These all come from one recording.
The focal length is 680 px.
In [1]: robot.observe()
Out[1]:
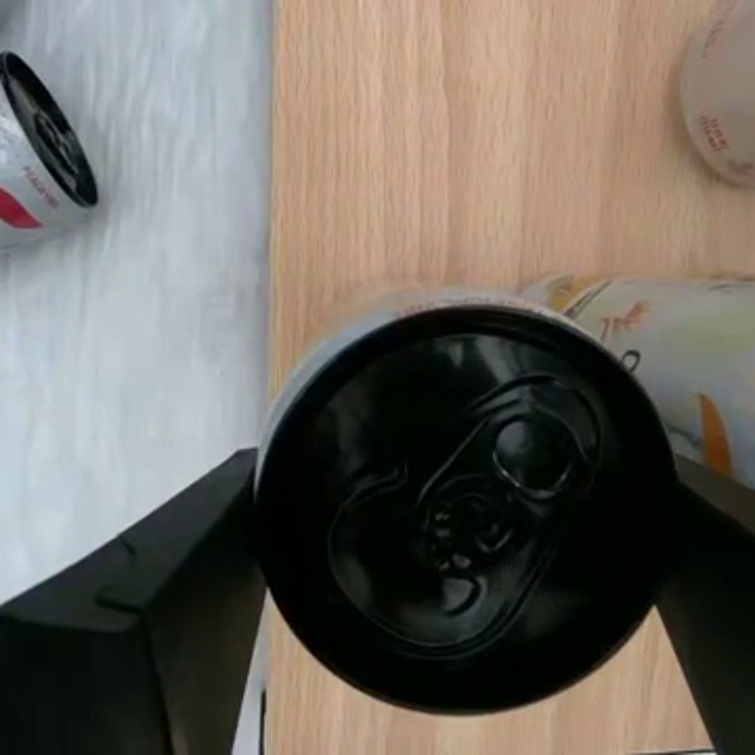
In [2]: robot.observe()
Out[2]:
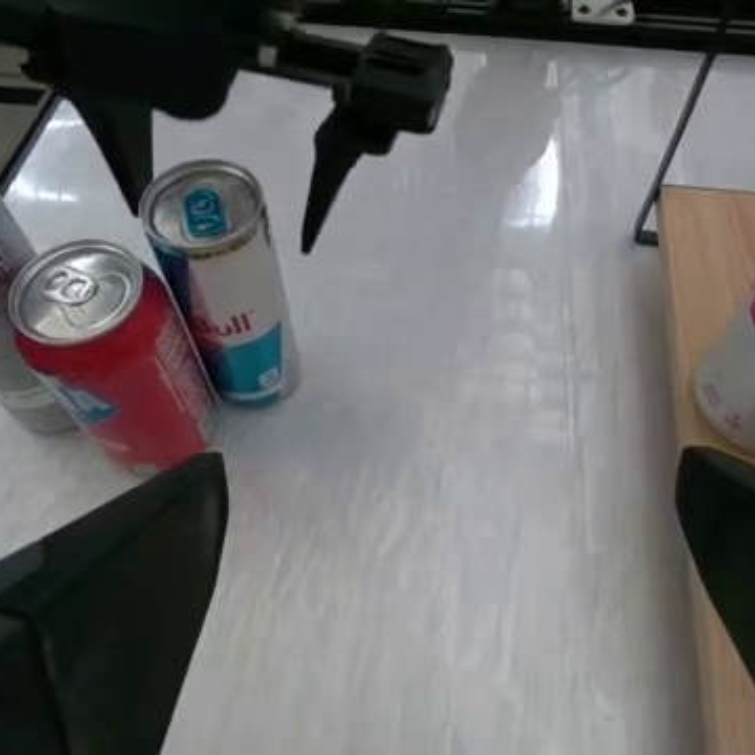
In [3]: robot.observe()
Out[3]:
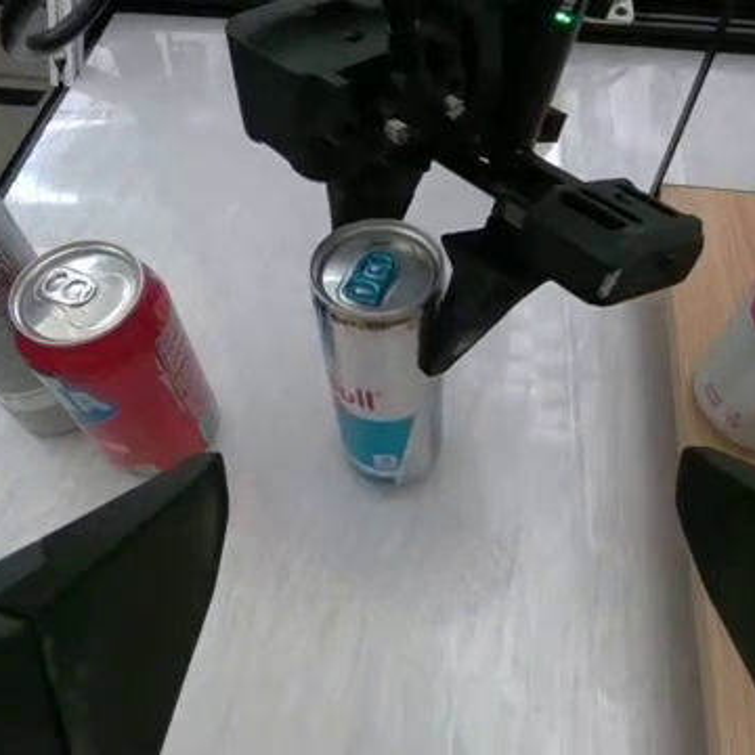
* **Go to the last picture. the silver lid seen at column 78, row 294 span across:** 50 mm
